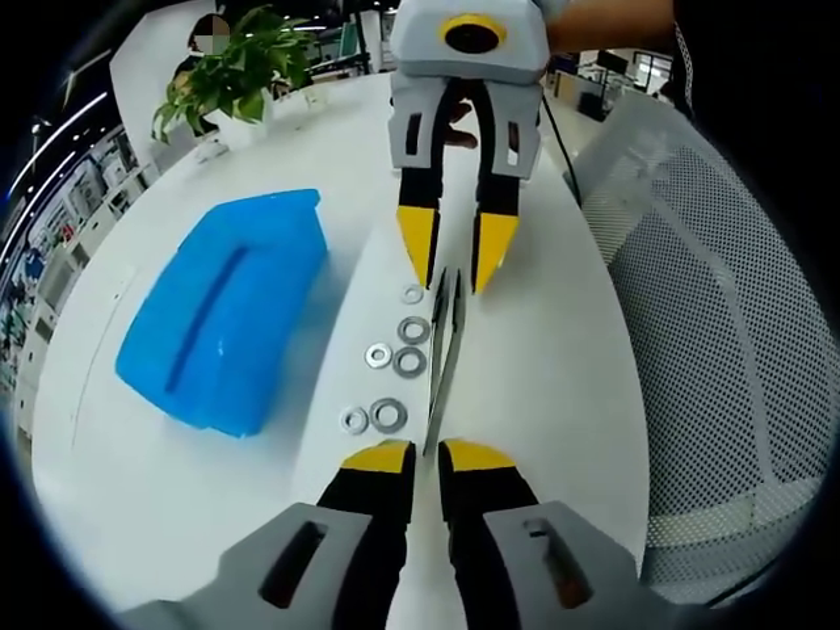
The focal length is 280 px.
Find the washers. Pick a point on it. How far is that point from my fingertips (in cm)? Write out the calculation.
Where the fingertips would meet: pixel (433, 446), depth ≈ 11.6 cm
Washers: pixel (410, 361), depth ≈ 15.4 cm
Ahead = object depth - fingertip depth = 15.4 - 11.6 = 3.8 cm
Right of the fingertips ≈ -1.2 cm
Down from the fingertips ≈ -3.3 cm
Straight-line distance = √(ahead² + right² + down²) = √(3.8² + (-1.2)² + (-3.3)²) = 5.2 cm
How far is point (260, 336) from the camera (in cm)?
13.1
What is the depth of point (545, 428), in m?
0.13
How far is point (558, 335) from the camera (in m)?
0.16
